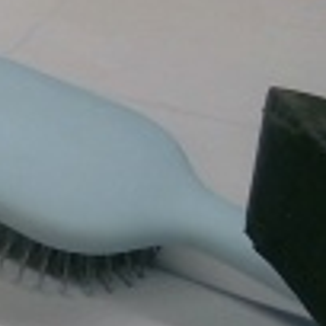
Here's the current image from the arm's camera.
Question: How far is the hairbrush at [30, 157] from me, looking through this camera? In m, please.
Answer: 0.214 m.

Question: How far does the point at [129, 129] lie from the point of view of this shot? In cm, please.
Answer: 23.7 cm.

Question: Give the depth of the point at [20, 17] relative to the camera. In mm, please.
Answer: 376 mm.

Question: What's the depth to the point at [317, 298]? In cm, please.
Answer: 9.6 cm.

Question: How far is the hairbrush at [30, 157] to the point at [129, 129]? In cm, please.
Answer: 3.9 cm.

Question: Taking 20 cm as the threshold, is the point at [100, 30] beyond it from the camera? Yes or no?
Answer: Yes.

